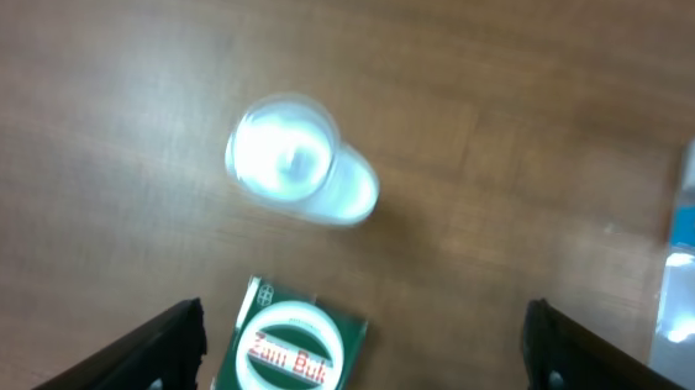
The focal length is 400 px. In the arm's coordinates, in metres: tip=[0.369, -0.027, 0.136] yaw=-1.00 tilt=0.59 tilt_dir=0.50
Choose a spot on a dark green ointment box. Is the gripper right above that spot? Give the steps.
Dark green ointment box: pixel (293, 352)
Where the gripper would land: (351, 267)
Offset right in the picture ≈ -0.030 m
Offset up in the picture ≈ -0.041 m
Picture right, in the arm's axes = (cos(yaw), sin(yaw)) = (cos(-1.00), sin(-1.00)) = (0.540, -0.841)
Picture up, in the arm's axes = (-sin(yaw), cos(yaw)) = (0.841, 0.540)
Move = offset right · picture right + offset up · picture up = -0.030 · (0.540, -0.841) + (-0.041) · (0.841, 0.540) = (-0.051, 0.003) m
Goal = tip + move = (0.369, -0.027) + (-0.051, 0.003) = (0.318, -0.024) m
Distance to move = √((-0.051)² + 0.003²) = 0.051 m
Lined up (within 0.02 m)? 0.051 ≥ 0.02, so no
